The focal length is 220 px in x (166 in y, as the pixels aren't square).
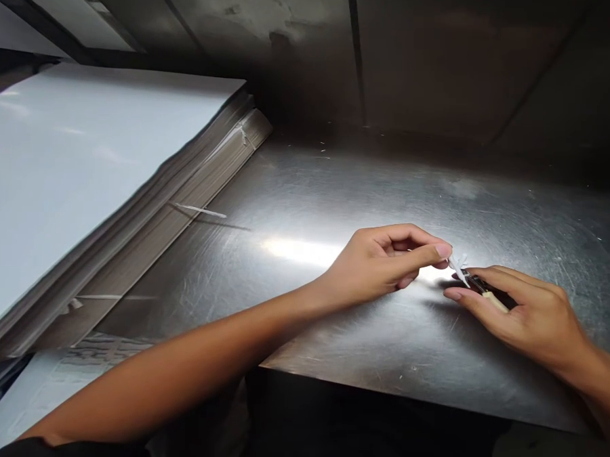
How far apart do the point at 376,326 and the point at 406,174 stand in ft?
1.02

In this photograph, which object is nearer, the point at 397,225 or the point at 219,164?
the point at 397,225

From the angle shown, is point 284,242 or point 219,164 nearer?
point 284,242

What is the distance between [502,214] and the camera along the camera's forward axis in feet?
0.85

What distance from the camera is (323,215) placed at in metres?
0.35

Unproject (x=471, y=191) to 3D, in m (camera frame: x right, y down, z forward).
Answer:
(0.268, -0.084, 0.292)

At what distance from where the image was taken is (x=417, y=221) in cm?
29.3

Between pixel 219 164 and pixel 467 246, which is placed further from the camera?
pixel 219 164

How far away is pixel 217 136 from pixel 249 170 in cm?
7.6

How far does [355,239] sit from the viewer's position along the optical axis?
20.3 centimetres

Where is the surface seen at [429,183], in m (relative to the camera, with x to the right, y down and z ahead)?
(0.205, -0.103, 0.322)

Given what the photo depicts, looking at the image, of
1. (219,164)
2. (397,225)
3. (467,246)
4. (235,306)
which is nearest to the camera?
(397,225)

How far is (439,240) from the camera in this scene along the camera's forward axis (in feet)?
0.57

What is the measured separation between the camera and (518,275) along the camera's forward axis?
0.522ft

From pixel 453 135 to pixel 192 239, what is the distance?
1.671 ft

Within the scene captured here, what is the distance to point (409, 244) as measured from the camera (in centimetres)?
20.9

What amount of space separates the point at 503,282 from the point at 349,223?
21.9 cm

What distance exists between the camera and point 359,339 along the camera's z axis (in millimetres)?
250

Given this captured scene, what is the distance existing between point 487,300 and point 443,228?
5.98 inches

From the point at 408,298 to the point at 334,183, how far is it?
0.877 feet

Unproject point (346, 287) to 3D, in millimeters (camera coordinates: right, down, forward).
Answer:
(34, 67, 184)

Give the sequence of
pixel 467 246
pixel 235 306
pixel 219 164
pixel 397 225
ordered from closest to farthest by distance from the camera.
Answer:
pixel 397 225, pixel 467 246, pixel 235 306, pixel 219 164

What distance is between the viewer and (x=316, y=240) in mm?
329
